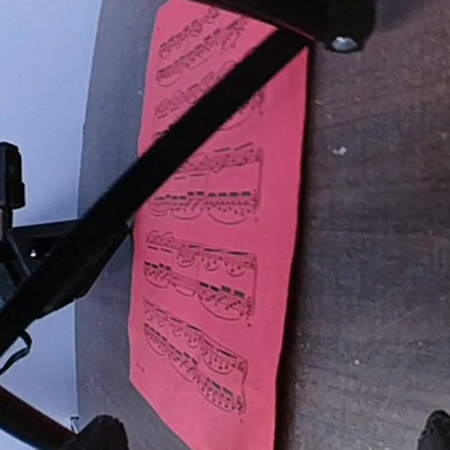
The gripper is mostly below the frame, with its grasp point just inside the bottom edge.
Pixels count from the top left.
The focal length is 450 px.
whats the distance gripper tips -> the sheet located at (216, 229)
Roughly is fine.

14 cm

